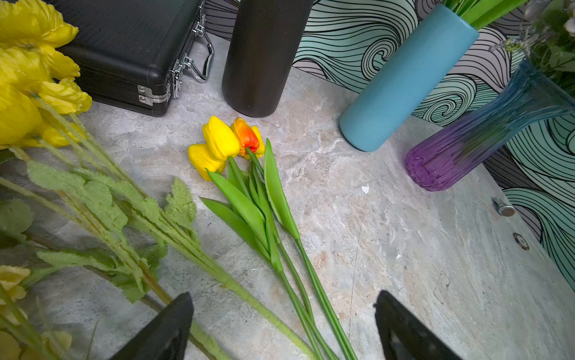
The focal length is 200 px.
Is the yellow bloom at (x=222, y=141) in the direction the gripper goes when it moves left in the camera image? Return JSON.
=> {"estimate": "yes"}
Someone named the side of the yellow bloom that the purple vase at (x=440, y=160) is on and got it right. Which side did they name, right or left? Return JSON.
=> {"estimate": "right"}
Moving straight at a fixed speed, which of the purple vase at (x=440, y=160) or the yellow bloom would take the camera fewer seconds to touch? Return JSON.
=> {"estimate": "the yellow bloom"}
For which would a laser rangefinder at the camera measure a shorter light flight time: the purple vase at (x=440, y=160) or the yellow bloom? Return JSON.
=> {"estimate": "the yellow bloom"}
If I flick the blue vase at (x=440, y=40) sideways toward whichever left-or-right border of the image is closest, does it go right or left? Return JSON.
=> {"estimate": "right"}
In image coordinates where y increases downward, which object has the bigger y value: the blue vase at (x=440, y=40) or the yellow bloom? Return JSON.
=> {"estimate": "the yellow bloom"}
